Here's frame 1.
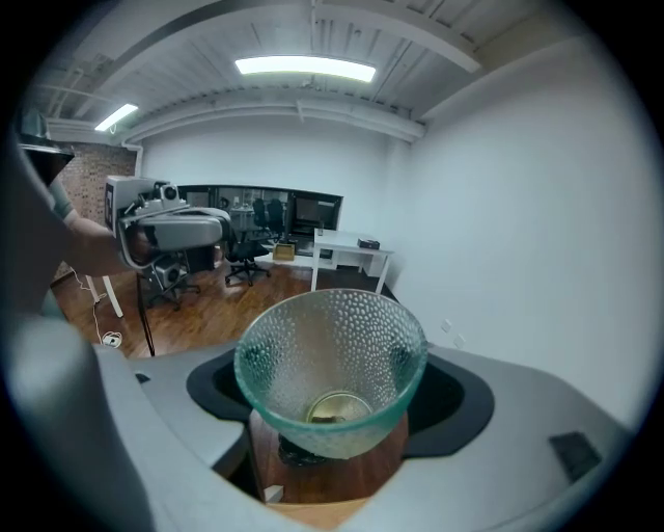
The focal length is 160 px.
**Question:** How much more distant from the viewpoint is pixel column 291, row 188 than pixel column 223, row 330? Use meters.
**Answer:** ~1.15 m

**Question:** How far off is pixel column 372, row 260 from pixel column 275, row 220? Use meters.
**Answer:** ~1.92 m

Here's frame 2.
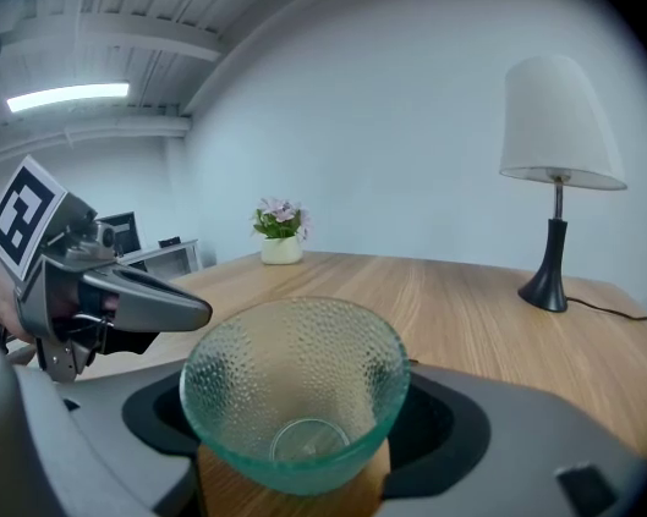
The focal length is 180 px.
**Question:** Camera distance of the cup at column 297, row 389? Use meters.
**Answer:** ~0.09 m

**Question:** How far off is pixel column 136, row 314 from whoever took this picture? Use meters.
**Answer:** ~0.08 m

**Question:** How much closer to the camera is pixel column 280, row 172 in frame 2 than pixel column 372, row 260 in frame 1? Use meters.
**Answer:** 1.16 m

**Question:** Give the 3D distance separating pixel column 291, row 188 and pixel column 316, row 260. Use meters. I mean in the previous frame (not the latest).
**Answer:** ~1.40 m

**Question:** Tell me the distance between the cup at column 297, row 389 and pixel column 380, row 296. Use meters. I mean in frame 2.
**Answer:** ~0.23 m

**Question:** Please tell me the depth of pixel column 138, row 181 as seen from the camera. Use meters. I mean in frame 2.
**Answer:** ~1.80 m

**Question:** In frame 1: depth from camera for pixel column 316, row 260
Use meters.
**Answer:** ~1.82 m

